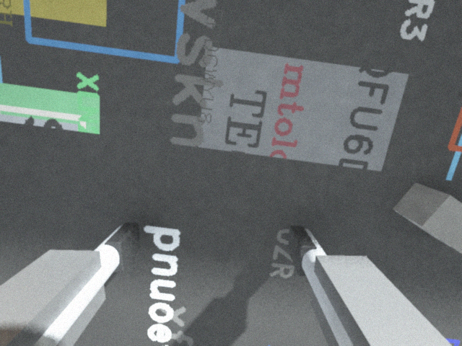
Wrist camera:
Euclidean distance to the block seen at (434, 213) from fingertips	4.9 inches.
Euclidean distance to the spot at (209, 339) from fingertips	3.6 inches.
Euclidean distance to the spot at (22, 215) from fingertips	5.1 inches.
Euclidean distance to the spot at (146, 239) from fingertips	1.9 inches.
